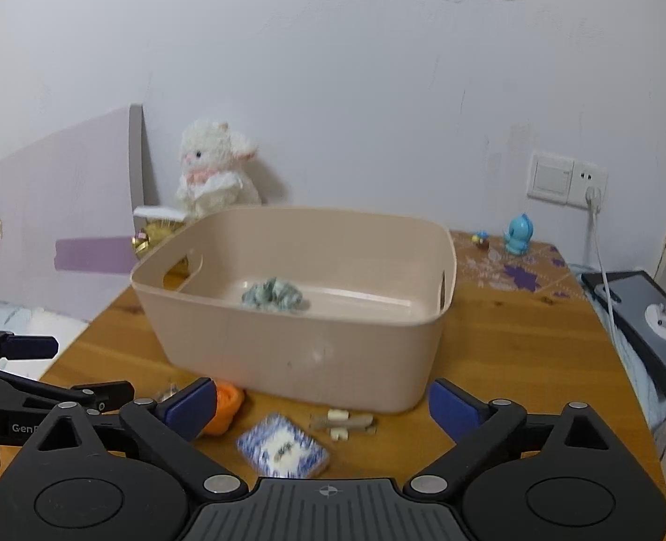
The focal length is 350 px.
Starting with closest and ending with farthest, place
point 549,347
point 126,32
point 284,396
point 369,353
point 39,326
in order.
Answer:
point 369,353 < point 284,396 < point 549,347 < point 126,32 < point 39,326

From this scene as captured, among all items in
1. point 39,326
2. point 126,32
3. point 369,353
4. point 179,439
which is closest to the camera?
point 179,439

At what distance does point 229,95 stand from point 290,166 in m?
0.191

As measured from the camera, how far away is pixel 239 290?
469mm

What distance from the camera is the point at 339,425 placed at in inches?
10.90

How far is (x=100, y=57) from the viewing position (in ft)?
1.880

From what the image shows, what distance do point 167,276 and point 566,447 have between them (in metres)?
0.575

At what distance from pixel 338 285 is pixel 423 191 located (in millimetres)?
284

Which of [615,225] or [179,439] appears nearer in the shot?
[179,439]

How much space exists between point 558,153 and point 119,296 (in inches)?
31.00

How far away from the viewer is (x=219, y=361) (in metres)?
0.296

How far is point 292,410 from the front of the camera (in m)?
0.301

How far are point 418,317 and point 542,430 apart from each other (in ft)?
1.092

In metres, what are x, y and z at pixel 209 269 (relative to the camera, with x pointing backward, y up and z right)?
(-0.434, 0.003, -0.158)

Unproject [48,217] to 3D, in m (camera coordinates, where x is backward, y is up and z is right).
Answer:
(-0.724, 0.166, -0.777)

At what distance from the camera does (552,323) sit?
38.9 centimetres

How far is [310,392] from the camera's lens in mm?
285

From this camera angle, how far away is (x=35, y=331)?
781 millimetres

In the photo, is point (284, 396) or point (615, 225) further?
point (615, 225)

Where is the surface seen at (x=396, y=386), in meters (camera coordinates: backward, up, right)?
(-0.261, -0.090, 0.050)

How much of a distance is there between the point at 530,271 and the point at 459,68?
1.169 ft

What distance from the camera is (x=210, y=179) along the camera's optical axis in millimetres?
556
